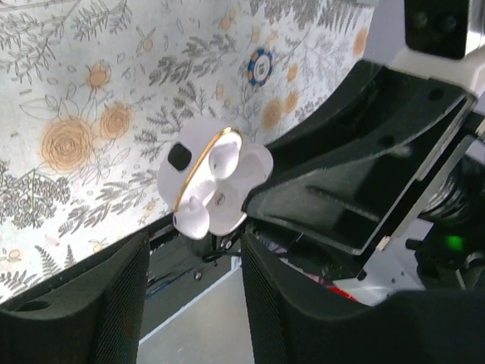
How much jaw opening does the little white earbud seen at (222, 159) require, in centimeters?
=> 1.4
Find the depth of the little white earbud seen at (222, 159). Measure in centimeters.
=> 17.6
